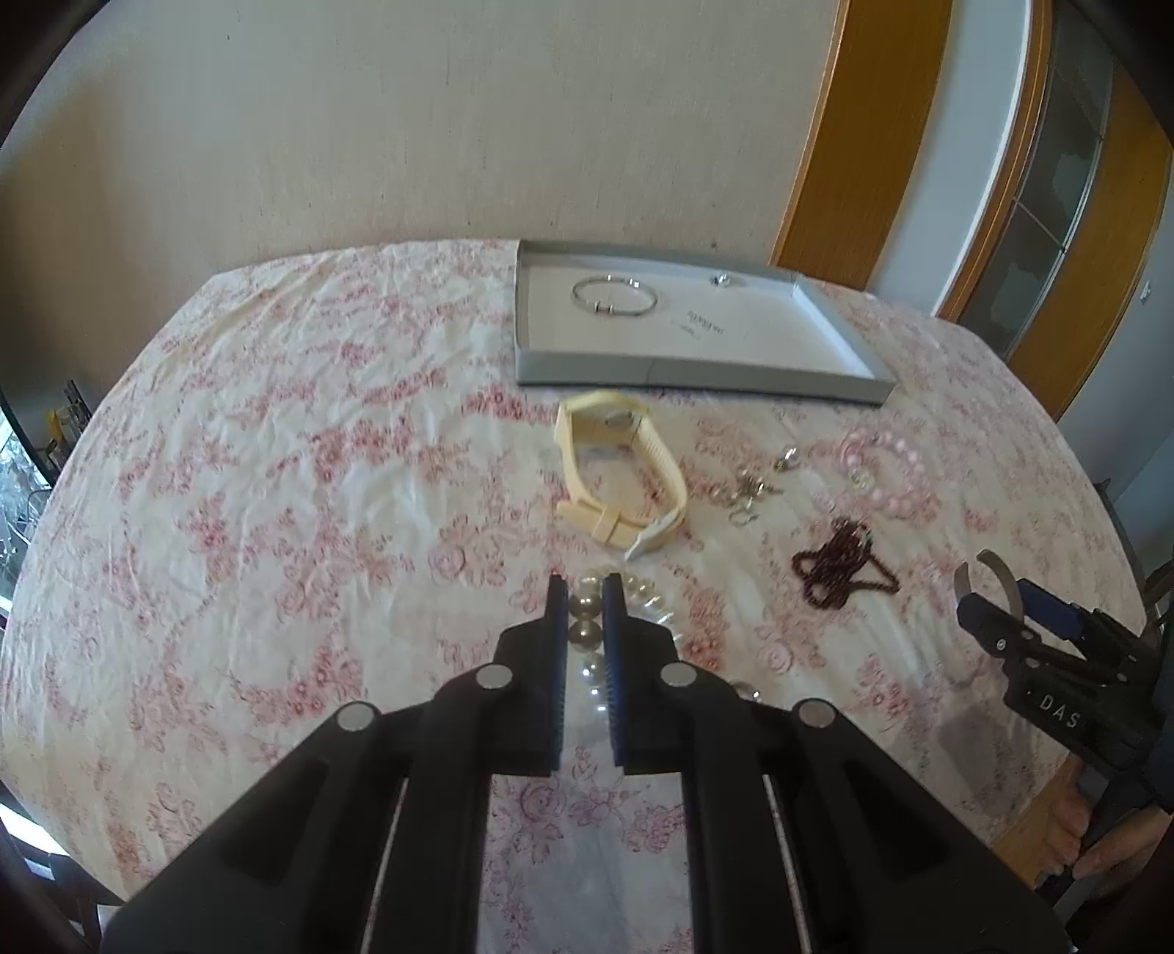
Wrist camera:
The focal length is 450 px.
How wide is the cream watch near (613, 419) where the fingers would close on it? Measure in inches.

2.2 in.

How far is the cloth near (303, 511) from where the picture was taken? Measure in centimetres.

19.7 cm.

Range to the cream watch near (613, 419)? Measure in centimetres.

22.2 cm.

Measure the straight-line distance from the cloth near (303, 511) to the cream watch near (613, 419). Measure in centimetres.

16.6 cm.

